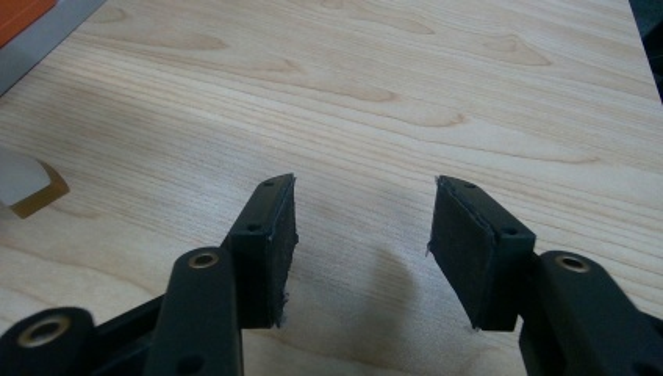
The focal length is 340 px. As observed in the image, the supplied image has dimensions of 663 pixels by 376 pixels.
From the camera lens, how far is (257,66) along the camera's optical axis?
156 mm

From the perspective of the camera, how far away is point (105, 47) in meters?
0.150

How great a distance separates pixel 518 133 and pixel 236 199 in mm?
129

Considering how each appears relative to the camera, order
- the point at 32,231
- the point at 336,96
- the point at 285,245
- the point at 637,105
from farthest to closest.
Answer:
the point at 637,105 > the point at 336,96 > the point at 32,231 > the point at 285,245

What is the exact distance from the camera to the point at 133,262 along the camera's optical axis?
0.351ft

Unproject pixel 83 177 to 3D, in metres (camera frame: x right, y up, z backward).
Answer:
(-0.087, 0.003, -0.119)

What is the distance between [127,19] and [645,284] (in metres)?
0.247

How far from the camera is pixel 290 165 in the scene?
13.2cm

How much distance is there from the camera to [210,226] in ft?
0.381

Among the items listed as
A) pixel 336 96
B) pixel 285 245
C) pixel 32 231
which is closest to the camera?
pixel 285 245

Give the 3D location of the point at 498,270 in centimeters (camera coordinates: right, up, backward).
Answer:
(3.5, -1.7, -7.0)

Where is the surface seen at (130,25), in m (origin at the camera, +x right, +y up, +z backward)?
(-0.094, 0.076, -0.159)

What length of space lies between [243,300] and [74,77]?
0.131 meters

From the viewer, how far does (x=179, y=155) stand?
12.8 centimetres

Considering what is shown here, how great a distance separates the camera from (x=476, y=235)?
7.5cm

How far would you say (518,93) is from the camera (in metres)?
0.171

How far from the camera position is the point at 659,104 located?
0.595ft

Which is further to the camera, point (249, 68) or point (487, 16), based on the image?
point (487, 16)

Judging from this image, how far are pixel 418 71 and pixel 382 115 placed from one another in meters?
0.037

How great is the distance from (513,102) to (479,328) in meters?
0.130

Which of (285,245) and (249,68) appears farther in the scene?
(249,68)

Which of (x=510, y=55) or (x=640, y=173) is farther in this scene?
(x=510, y=55)

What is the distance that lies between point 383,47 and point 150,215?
13.4 cm
